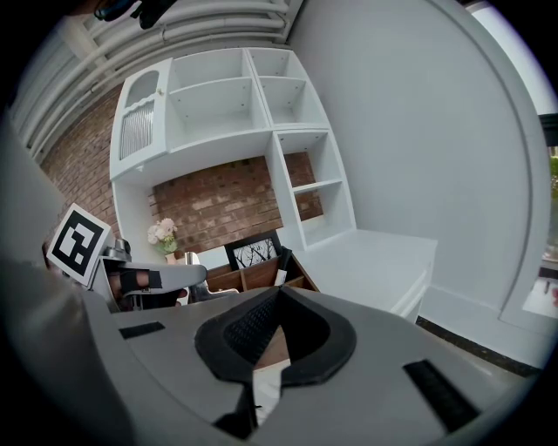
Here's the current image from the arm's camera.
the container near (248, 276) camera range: 22.1 cm
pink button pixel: No pink button in this image
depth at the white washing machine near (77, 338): Not found
